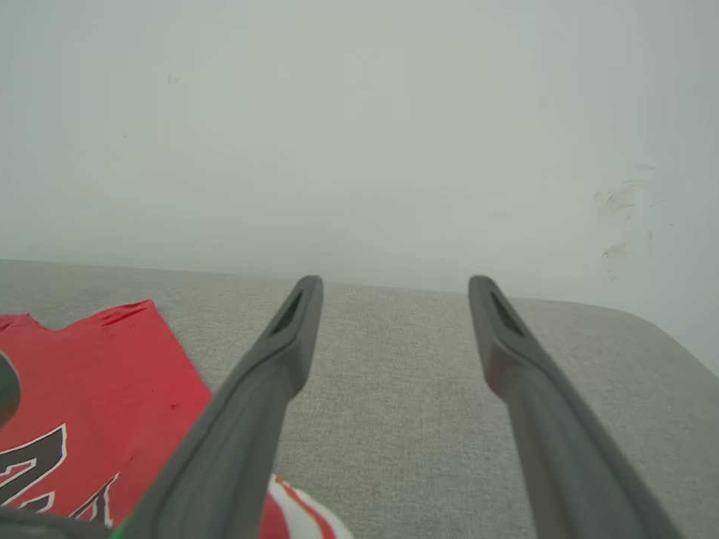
The direct distance between the surface at (195,333) and the surface at (279,104) works out to 0.39 m.
The surface at (195,333) is at a depth of 0.37 m.
The surface at (515,59) appears at a camera distance of 0.51 m.
The surface at (586,423) has a depth from the camera of 0.06 m.
The surface at (279,104) has a depth from the camera of 0.58 m.
Between the surface at (108,62) and the surface at (515,59), the distance is 0.63 m.
